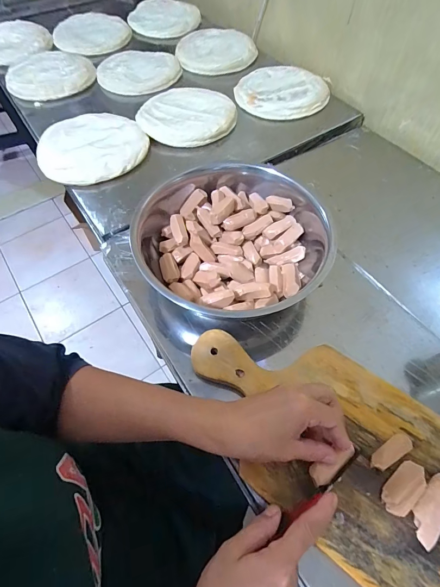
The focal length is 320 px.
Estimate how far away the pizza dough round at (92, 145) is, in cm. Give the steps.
Edges: (38, 167), (148, 136)
Real size ≈ 21.5 cm
Apparent size = √((148 − 38)² + (167 − 136)²) = 114 px
Distance from the camera = focal length × real size ÷ apparent size = 320 × 21.5 ÷ 114 = 60.4 cm
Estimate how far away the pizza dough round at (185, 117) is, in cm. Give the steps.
Edges: (135, 117), (237, 117)
Real size ≈ 20.8 cm
Apparent size = 237 − 135 = 102 px
Distance from the camera = focal length × real size ÷ apparent size = 320 × 20.8 ÷ 102 = 65.3 cm
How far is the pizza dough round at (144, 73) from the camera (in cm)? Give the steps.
Edges: (96, 73), (182, 73)
Real size ≈ 20.6 cm
Apparent size = 182 − 96 = 86 px
Distance from the camera = focal length × real size ÷ apparent size = 320 × 20.6 ÷ 86 = 76.7 cm
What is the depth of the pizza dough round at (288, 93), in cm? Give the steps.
Edges: (233, 93), (330, 93)
Real size ≈ 21.1 cm
Apparent size = 330 − 233 = 97 px
Distance from the camera = focal length × real size ÷ apparent size = 320 × 21.1 ÷ 97 = 69.6 cm
